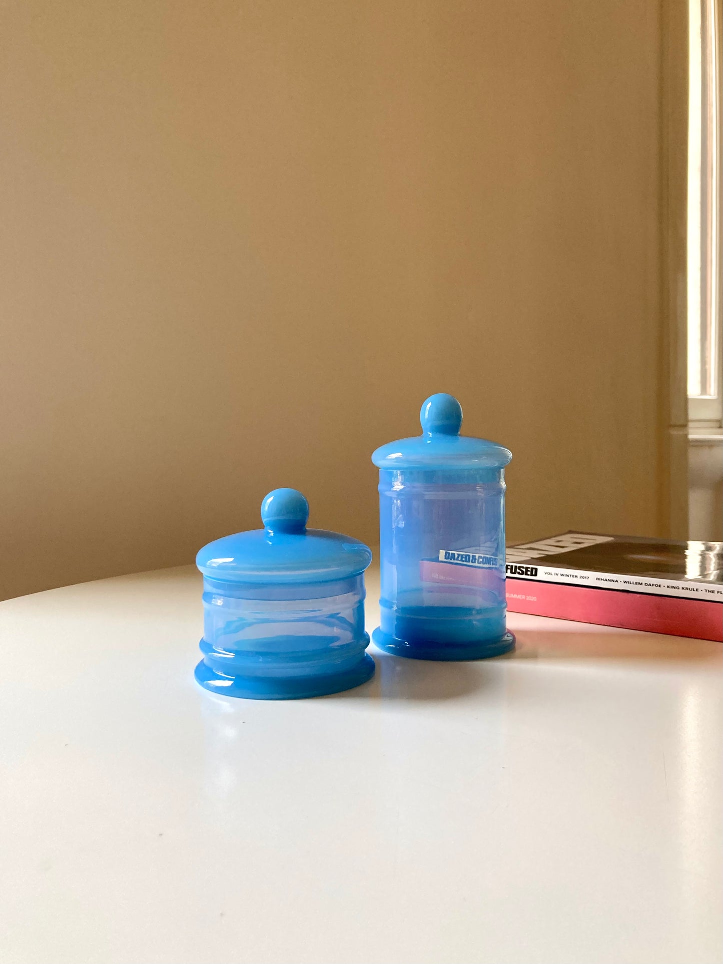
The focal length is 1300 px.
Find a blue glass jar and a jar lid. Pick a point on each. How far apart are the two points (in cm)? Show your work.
Blue glass jar: at (442, 541), depth: about 86.3 cm
Jar lid: at (282, 549), depth: about 77.5 cm
Difference across the image: about 10.0 cm
Depth difference = 86.3 - 77.5 = 8.8 cm
Total distance = sqrt(difference across the image^2 + depth difference^2) = sqrt(10.0^2 + 8.8^2) = 13.3 cm
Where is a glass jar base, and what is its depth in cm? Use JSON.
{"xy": [282, 684], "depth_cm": 77.3}
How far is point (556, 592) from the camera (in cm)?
97.2
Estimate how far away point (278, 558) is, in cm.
76.8
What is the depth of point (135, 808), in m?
0.628
